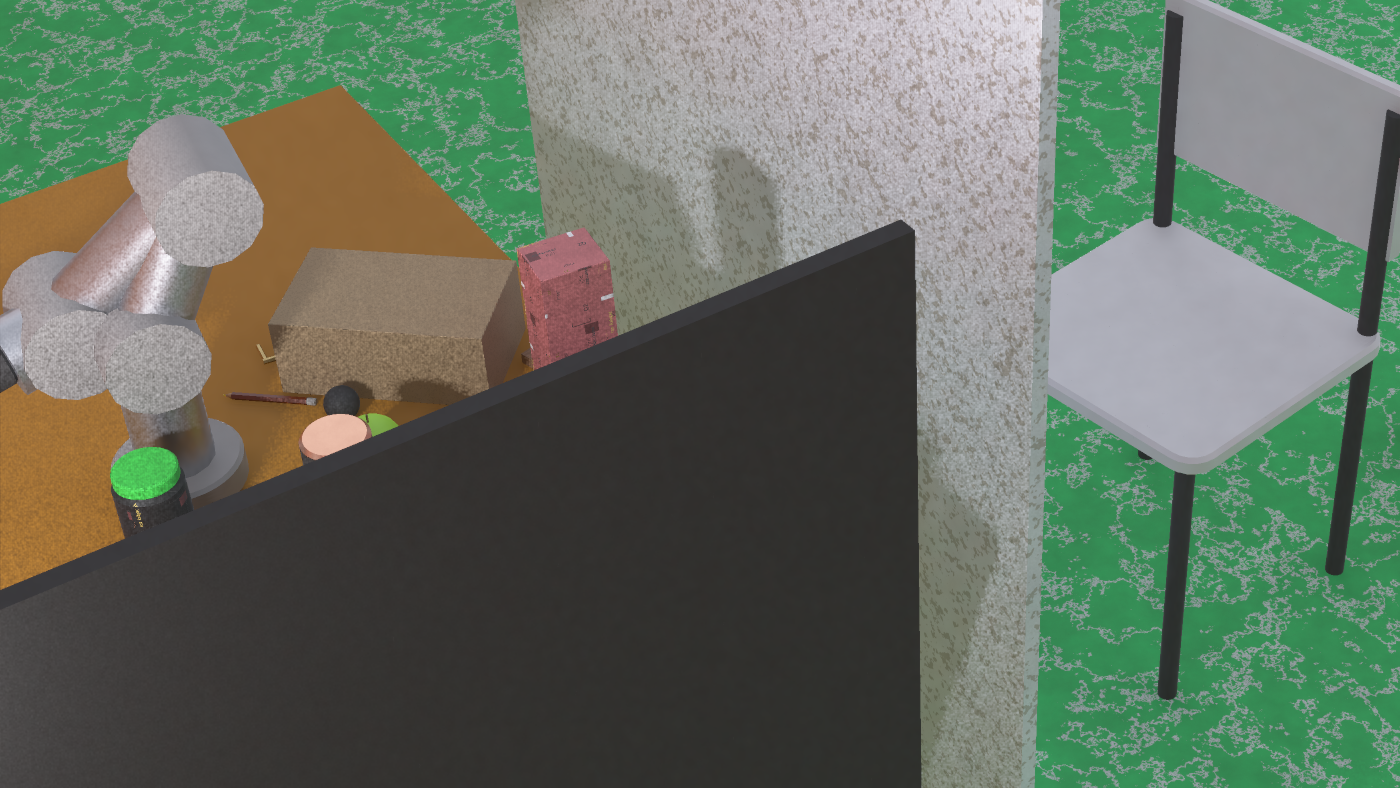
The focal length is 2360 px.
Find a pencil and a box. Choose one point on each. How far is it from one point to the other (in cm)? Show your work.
Pencil: pixel (272, 398), depth: about 261.4 cm
Box: pixel (566, 296), depth: about 246.3 cm
Offset in the image plane: about 35.0 cm
Depth offset = 261.4 - 246.3 = 15.1 cm
Straight-line distance = sqrt(offset in the image plane^2 + depth offset^2) = sqrt(35.0^2 + 15.1^2) = 38.1 cm
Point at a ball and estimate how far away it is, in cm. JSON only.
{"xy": [341, 401], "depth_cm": 255.8}
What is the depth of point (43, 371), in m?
2.369
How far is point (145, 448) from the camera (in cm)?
236.2
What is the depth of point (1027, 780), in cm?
276.6
